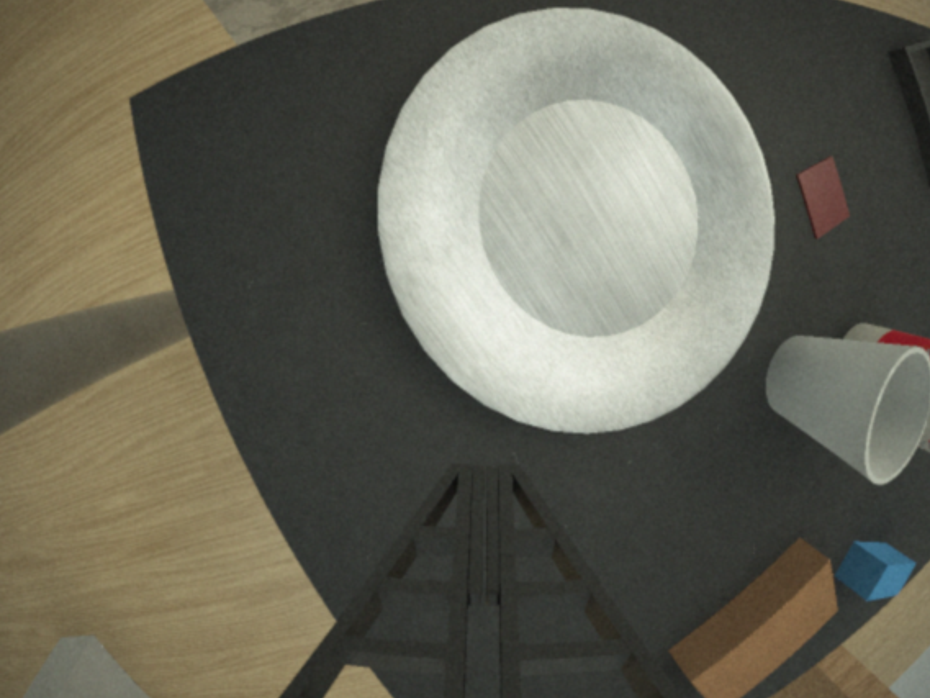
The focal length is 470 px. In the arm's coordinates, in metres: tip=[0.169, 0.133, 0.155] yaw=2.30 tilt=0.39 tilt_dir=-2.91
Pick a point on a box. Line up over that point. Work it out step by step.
Box: at (758, 626)
Spot straight below the gripper: (435, 352)
Gap right in the image: about 0.242 m
Gap up in the image: about -0.224 m
Image right, in the arm's axes = (cos(yaw), sin(yaw)) = (cos(2.30), sin(2.30)) = (-0.666, 0.746)
Image up, in the arm's axes = (-sin(yaw), cos(yaw)) = (-0.746, -0.666)
Move = gap right * image right + gap up * image up = 0.242 * (-0.666, 0.746) + (-0.224) * (-0.746, -0.666) = (0.006, 0.330) m
Goal = tip + move = (0.169, 0.133) + (0.006, 0.330) = (0.175, 0.463) m
Length of the move = sqrt(0.006^2 + 0.330^2) = 0.330 m
Lined up to begin with (within 0.02 m)? 0.330 >= 0.02, so no
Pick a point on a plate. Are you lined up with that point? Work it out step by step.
Plate: at (575, 220)
Spot straight below the gripper: (435, 352)
Gap right in the image: about 0.070 m
Gap up in the image: about 0.062 m
Image right, in the arm's axes = (cos(yaw), sin(yaw)) = (cos(2.30), sin(2.30)) = (-0.666, 0.746)
Image up, in the arm's axes = (-sin(yaw), cos(yaw)) = (-0.746, -0.666)
Move = gap right * image right + gap up * image up = 0.070 * (-0.666, 0.746) + 0.062 * (-0.746, -0.666) = (-0.093, 0.011) m
Goal = tip + move = (0.169, 0.133) + (-0.093, 0.011) = (0.076, 0.144) m
Length of the move = sqrt((-0.093)^2 + 0.011^2) = 0.094 m
Lined up (within 0.02 m)? 0.094 >= 0.02, so no
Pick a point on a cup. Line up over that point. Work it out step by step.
Cup: at (848, 397)
Spot straight below the gripper: (435, 352)
Gap right in the image: about 0.210 m
Gap up in the image: about -0.017 m
Image right, in the arm's axes = (cos(yaw), sin(yaw)) = (cos(2.30), sin(2.30)) = (-0.666, 0.746)
Image up, in the arm's axes = (-sin(yaw), cos(yaw)) = (-0.746, -0.666)
Move = gap right * image right + gap up * image up = 0.210 * (-0.666, 0.746) + (-0.017) * (-0.746, -0.666) = (-0.127, 0.168) m
Goal = tip + move = (0.169, 0.133) + (-0.127, 0.168) = (0.042, 0.301) m
Length of the move = sqrt((-0.127)^2 + 0.168^2) = 0.211 m
Lined up to begin with (within 0.02 m)? 0.211 >= 0.02, so no
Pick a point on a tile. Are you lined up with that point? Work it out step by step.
Tile: at (822, 197)
Spot straight below the gripper: (435, 352)
Gap right in the image: about 0.262 m
Gap up in the image: about 0.100 m
Image right, in the arm's axes = (cos(yaw), sin(yaw)) = (cos(2.30), sin(2.30)) = (-0.666, 0.746)
Image up, in the arm's axes = (-sin(yaw), cos(yaw)) = (-0.746, -0.666)
Move = gap right * image right + gap up * image up = 0.262 * (-0.666, 0.746) + 0.100 * (-0.746, -0.666) = (-0.249, 0.129) m
Goal = tip + move = (0.169, 0.133) + (-0.249, 0.129) = (-0.080, 0.262) m
Length of the move = sqrt((-0.249)^2 + 0.129^2) = 0.280 m
Lined up (within 0.02 m)? 0.280 >= 0.02, so no
